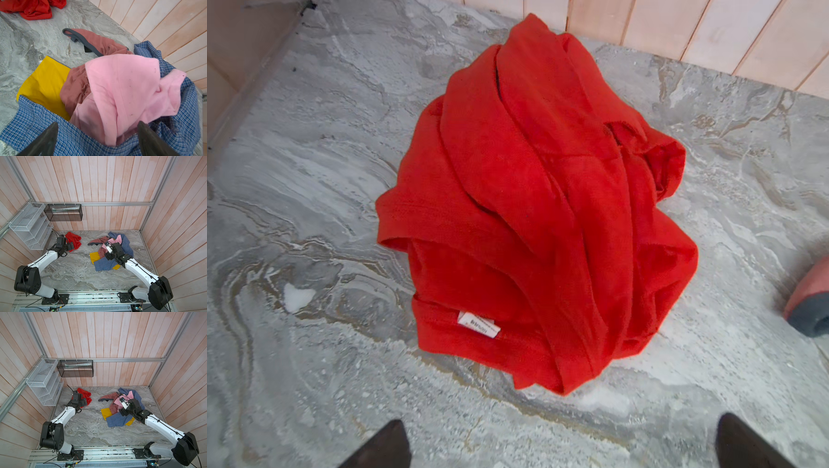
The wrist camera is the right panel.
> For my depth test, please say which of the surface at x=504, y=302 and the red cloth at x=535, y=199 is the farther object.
My answer is the surface at x=504, y=302.
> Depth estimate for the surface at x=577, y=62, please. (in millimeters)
I'd say 219 mm.
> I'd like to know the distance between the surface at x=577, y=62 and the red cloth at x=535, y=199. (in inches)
It's about 4.0 in.
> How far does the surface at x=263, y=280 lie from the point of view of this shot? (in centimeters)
Looks like 24.6 cm.
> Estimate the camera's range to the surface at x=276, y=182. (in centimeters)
Estimated at 27.6 cm.
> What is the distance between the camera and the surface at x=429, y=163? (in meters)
Its depth is about 0.203 m.
